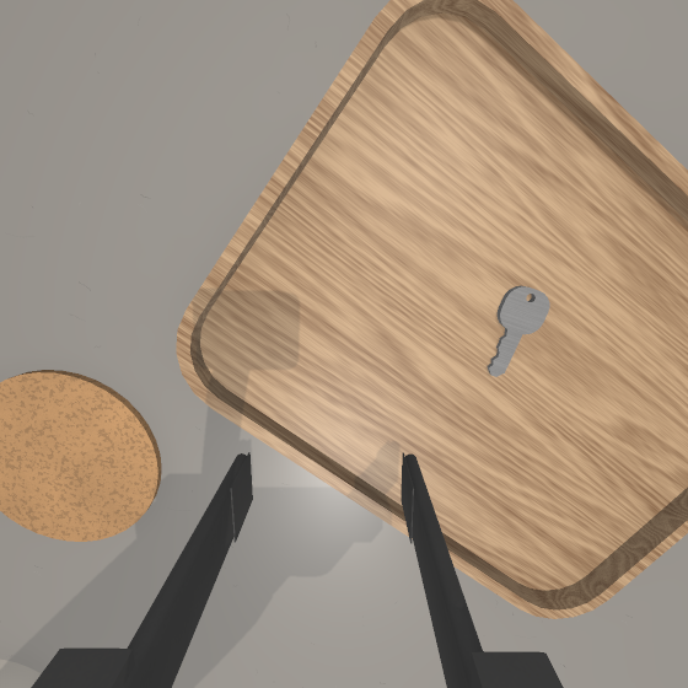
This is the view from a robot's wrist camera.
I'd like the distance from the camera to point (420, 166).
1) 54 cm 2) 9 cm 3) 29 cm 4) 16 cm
4

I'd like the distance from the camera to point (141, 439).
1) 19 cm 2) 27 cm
1

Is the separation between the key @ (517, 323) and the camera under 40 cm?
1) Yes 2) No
1

